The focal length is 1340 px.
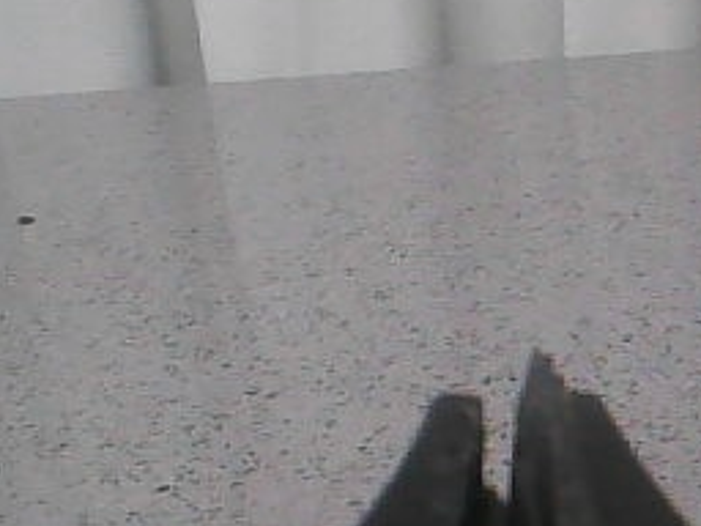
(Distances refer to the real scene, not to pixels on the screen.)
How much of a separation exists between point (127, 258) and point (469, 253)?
0.416ft

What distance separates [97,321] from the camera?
0.449 metres

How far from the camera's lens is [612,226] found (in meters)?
0.468

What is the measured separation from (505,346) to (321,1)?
0.374 meters

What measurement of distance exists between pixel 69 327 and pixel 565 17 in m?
0.363

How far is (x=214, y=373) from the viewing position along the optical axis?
0.398 metres

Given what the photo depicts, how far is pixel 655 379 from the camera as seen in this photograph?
354mm

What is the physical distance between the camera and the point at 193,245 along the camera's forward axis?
0.508m

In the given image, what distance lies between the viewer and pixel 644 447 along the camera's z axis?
0.322 meters

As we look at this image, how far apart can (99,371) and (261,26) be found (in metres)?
0.354

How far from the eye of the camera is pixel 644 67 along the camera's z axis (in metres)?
0.677

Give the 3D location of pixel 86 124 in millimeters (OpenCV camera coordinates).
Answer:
(-132, -70, 698)

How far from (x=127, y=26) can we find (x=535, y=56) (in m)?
0.220

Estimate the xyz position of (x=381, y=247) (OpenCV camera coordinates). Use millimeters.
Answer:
(11, -5, 478)

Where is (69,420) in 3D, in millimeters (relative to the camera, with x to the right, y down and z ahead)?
(-75, 42, 383)

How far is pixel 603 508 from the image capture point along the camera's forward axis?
0.313ft

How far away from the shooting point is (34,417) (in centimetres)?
38.8
